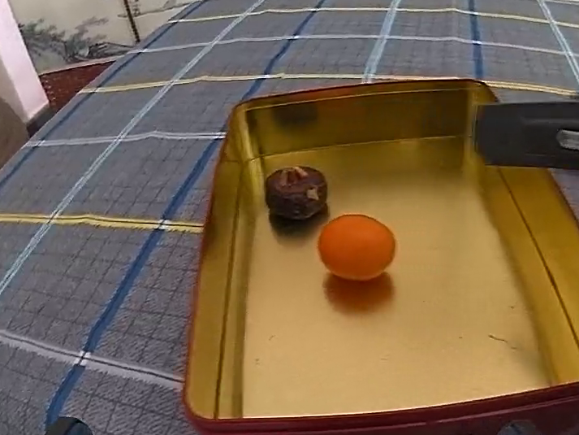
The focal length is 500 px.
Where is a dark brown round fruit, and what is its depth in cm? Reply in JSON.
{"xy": [296, 193], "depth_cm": 29.2}
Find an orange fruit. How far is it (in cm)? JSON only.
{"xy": [355, 247], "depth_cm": 24.7}
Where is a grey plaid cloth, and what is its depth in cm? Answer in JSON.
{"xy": [53, 302], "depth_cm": 29.2}
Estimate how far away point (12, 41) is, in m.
1.456
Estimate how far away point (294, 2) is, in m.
0.636
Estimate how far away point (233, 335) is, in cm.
25.3
